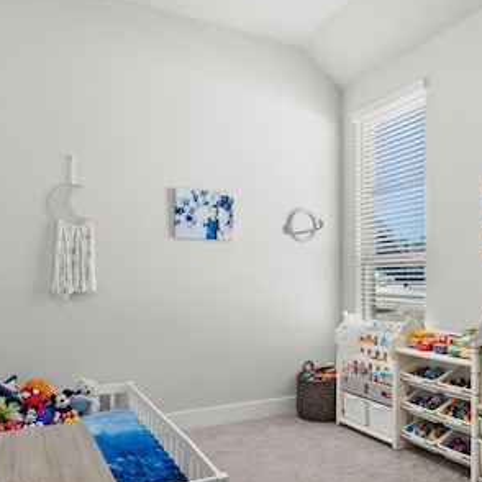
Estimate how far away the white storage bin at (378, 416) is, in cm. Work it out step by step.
Edges: (380, 403), (380, 433)
Physical size: about 19.3 cm
Size in pixels = 433 - 403 = 30 px
Focal length: about 500 px
Depth = focal length * physical size / size in pixels = 500 * 19.3 / 30 = 321.7 cm
